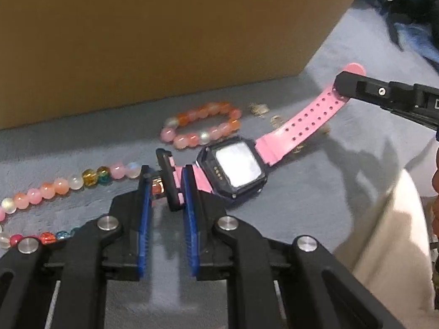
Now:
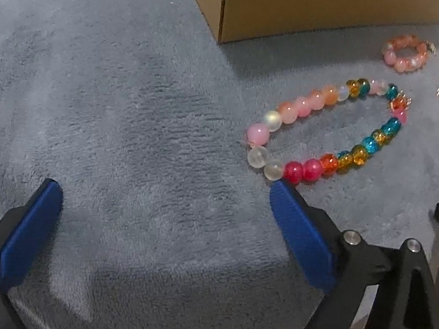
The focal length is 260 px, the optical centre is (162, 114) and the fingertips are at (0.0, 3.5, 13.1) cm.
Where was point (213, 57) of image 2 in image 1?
out of view
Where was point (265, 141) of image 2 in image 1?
[2, 219]
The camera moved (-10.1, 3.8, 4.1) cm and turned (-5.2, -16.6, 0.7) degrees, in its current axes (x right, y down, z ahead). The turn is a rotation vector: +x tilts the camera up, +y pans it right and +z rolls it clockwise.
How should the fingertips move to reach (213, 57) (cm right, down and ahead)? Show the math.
In image 1: out of view, so can't triangulate
Depth by eye: about 13.8 cm
Right of the camera = (x - centre x) * depth / focal length = (213 - 162) * 13.8 / 260 = 2.7 cm
Down from the camera = (y - centre y) * depth / focal length = (57 - 114) * 13.8 / 260 = -3.0 cm
Offset = (right, down, depth) - fingertips = (2.7, -3.0, 13.8) - (0.0, 3.5, 13.1) = (2.7, -6.5, 0.7) cm
If I closed now, would that point be between the fingertips? no
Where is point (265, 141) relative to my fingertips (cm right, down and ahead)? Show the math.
In image 1: (2, 219)
Lens distortion: too large to triangulate
Depth by eye: about 11.2 cm
Right of the camera: about 4.7 cm
Down from the camera: about 1.3 cm
Offset = (right, down, depth) - fingertips = (4.7, 1.3, 11.2) - (0.0, 3.5, 13.1) = (4.7, -2.2, -1.9) cm
If I closed now, would that point be between the fingertips? no
